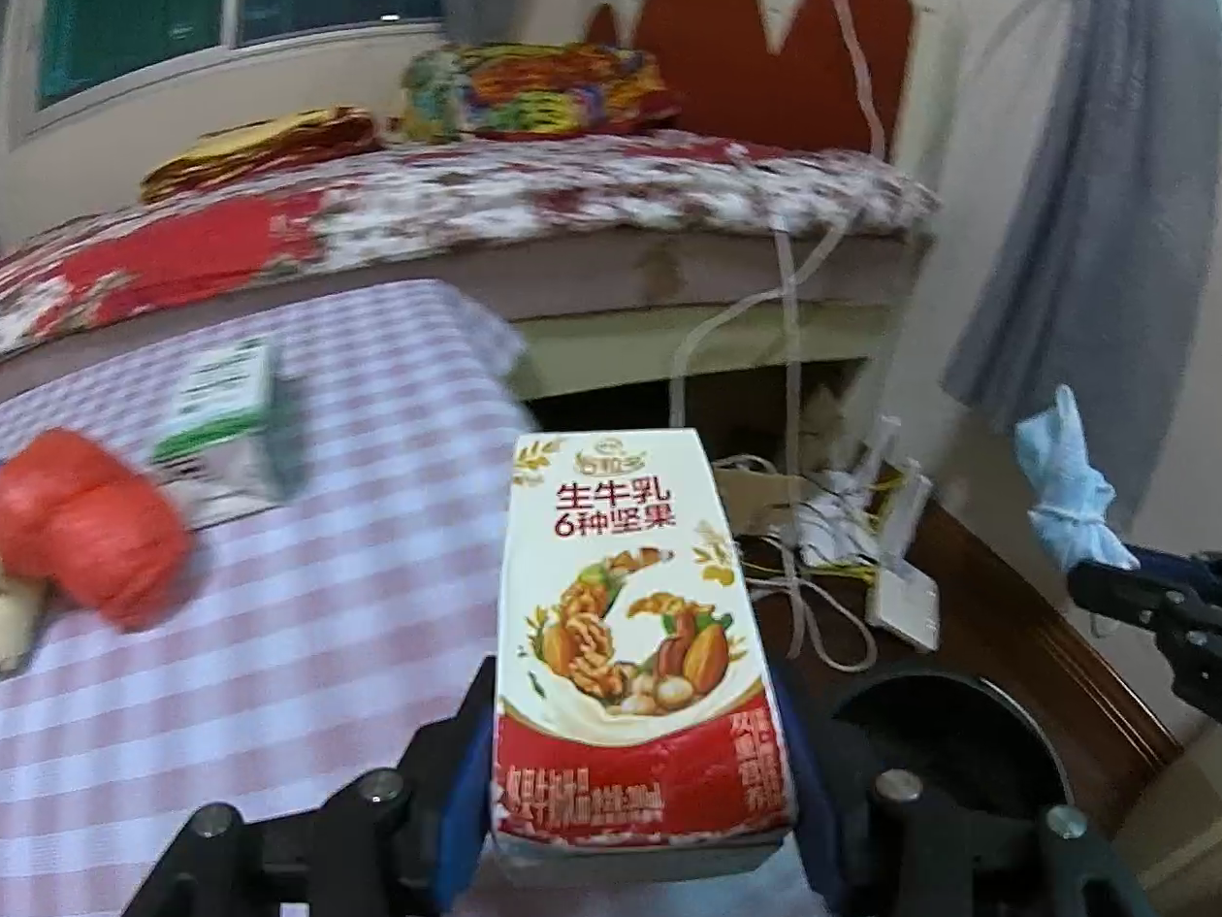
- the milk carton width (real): 5 cm
